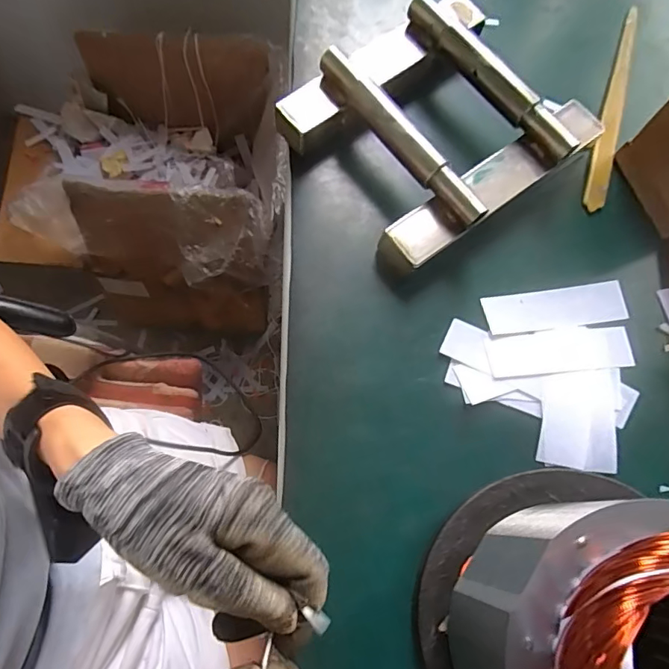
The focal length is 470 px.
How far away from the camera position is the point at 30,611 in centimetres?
26.5

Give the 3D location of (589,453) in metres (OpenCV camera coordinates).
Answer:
(0.179, 0.090, 0.352)

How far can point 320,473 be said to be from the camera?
1.066 ft

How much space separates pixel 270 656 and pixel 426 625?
0.457 feet

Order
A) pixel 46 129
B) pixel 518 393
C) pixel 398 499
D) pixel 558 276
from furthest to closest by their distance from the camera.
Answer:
pixel 46 129 > pixel 558 276 > pixel 518 393 > pixel 398 499

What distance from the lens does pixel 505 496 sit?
327mm

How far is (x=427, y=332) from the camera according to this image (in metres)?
0.376

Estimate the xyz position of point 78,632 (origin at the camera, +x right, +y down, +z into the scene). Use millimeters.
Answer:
(-199, 231, 308)

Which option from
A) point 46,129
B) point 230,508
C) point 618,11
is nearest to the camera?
point 230,508

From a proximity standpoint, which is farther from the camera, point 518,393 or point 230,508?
point 518,393

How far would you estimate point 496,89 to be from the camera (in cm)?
41.9

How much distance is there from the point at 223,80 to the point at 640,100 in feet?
2.190

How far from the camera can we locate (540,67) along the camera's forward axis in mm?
555

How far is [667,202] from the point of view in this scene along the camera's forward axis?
0.418m

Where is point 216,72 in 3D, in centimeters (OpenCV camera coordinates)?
(-21.9, -45.1, 88.5)

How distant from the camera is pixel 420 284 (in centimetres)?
38.7

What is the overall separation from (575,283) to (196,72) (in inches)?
30.20

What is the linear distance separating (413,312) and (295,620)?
24.9cm

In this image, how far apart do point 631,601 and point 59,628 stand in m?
0.353

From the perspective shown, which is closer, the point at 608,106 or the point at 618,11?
the point at 608,106

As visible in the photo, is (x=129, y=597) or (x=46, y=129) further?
(x=46, y=129)

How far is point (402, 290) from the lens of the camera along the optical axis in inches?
15.17

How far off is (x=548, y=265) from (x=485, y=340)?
0.086 m
